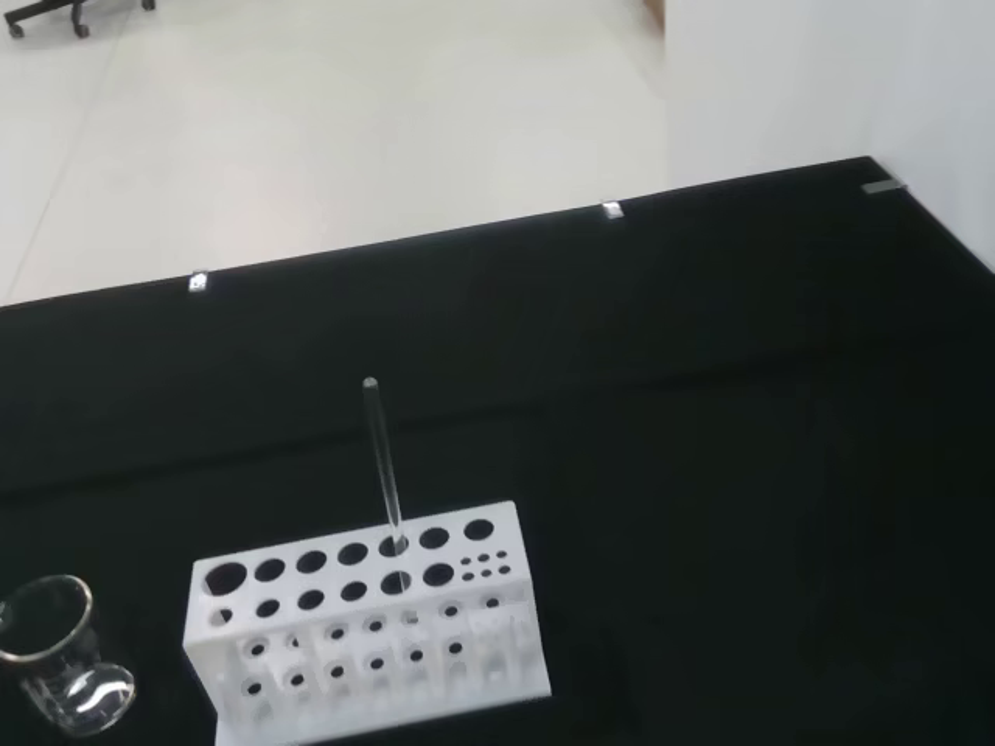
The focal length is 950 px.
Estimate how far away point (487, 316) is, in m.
1.004
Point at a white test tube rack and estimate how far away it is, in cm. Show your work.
Location: (369, 634)
Opposite edges: (191, 664), (534, 598)
Span in pixels = √((534 - 191)² + (664 - 598)²) = 349 px
Actual span ≈ 22.8 cm
Depth = focal length × actual span / span in pixels = 950 × 22.8 / 349 = 62.1 cm
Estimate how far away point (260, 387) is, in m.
0.950
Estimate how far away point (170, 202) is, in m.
2.751
